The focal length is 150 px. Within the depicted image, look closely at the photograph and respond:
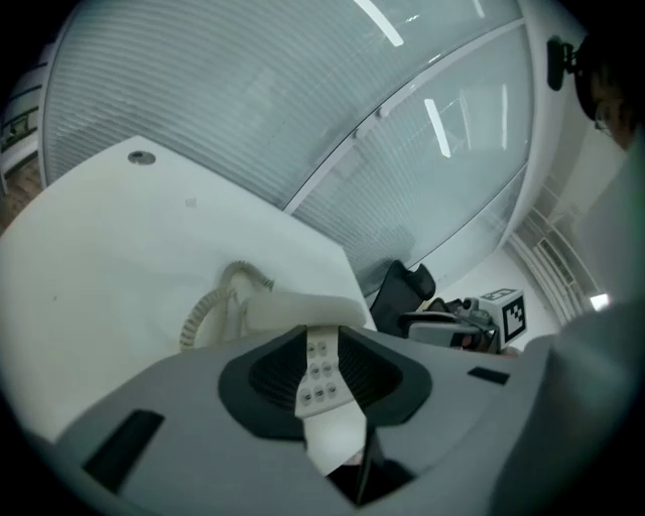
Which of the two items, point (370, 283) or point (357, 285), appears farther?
point (370, 283)

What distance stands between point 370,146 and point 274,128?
291 millimetres

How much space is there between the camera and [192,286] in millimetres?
172

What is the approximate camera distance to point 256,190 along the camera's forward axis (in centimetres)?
43.7

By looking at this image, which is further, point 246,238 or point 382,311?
point 382,311

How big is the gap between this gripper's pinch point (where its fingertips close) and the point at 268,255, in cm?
24.9

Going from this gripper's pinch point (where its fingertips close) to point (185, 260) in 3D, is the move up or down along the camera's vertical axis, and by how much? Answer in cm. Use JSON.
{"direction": "up", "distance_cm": 4.7}

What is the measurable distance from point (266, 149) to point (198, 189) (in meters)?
0.213

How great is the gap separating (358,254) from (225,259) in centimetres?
68.7

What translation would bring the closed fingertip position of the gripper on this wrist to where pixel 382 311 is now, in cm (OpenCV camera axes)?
(36.7, 30.3, 79.5)

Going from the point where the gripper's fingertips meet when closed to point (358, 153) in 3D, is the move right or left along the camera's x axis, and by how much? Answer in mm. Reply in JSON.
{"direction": "right", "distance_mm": 101}

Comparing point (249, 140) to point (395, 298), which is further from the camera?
point (395, 298)

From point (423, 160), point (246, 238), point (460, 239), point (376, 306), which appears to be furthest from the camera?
point (460, 239)

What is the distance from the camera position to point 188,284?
169mm

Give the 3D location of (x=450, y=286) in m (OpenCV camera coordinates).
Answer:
(2.111, 0.507, 2.069)

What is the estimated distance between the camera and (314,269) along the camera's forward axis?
1.357ft

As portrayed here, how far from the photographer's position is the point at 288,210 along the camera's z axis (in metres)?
0.494

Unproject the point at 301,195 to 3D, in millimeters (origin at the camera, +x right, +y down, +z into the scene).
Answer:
(-70, -197, 466)

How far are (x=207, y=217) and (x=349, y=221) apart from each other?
0.514 metres

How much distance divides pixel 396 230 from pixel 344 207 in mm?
359

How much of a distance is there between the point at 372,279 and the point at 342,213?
658 mm

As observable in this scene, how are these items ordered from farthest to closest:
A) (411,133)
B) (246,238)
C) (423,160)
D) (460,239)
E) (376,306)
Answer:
(460,239) > (376,306) > (423,160) > (411,133) > (246,238)

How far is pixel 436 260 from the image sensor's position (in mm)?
1185

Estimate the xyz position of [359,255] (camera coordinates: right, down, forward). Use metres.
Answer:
(0.197, -0.004, 0.826)

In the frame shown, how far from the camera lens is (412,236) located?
2.717ft

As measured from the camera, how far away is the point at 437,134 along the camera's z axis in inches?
15.61

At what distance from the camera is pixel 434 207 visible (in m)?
0.688
